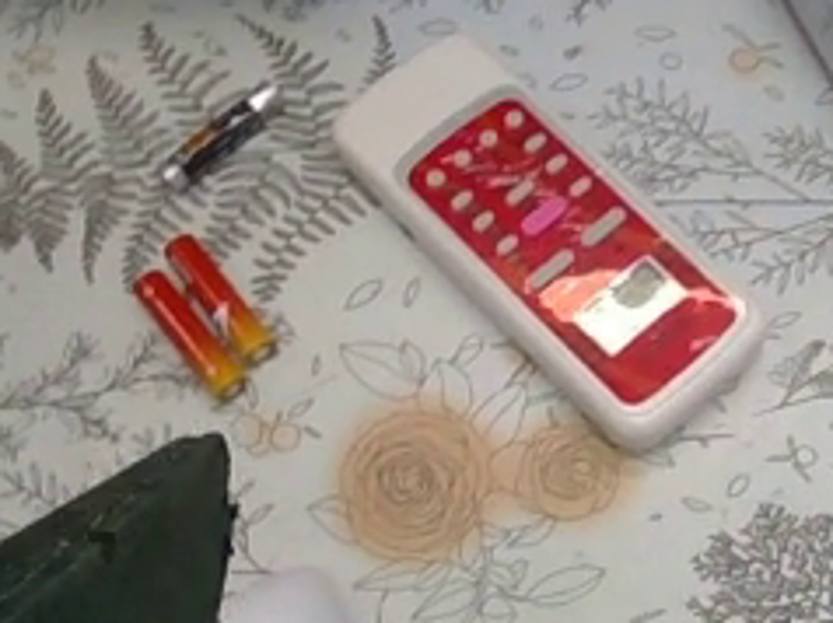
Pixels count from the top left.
the white-and-red remote @ (617, 306) measured width (centimetres) = 5.2
Distance (the white-and-red remote @ (617, 306), the red-orange battery @ (236, 316)) (centimetres) = 10.4
